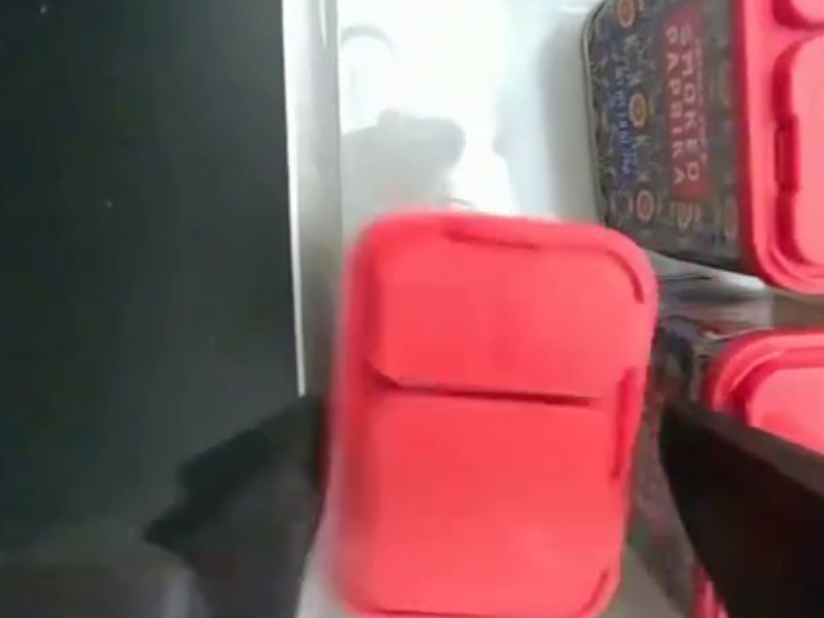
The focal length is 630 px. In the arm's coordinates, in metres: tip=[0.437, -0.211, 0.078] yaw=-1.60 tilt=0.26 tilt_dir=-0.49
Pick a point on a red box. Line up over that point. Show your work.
Red box: pixel (482, 418)
Where the gripper would land: (494, 422)
Error right in the image ≈ -0.005 m
Error up in the image ≈ 0.004 m
Image right, in the arm's axes = (cos(yaw), sin(yaw)) = (cos(-1.60), sin(-1.60)) = (-0.029, -1.000)
Image up, in the arm's axes = (-sin(yaw), cos(yaw)) = (1.000, -0.029)
Move = error right × image right + error up × image up = -0.005 × (-0.029, -1.000) + 0.004 × (1.000, -0.029) = (0.004, 0.005) m
New position = tip + move = (0.437, -0.211) + (0.004, 0.005) = (0.441, -0.206) m
Length of the move = √(0.004² + 0.005²) = 0.006 m
Lined up already (within 0.02 m)? 0.006 < 0.02, so yes
